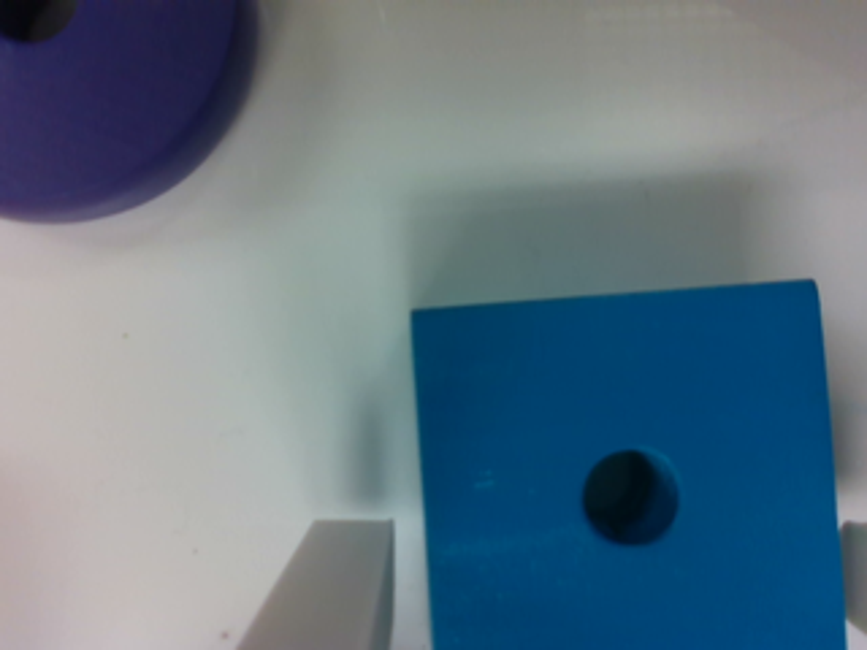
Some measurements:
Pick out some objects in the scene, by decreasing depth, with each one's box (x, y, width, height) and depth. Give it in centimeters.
1. purple round disc: [0, 0, 255, 222], 15.1 cm
2. blue square block: [412, 282, 433, 368], 15.0 cm

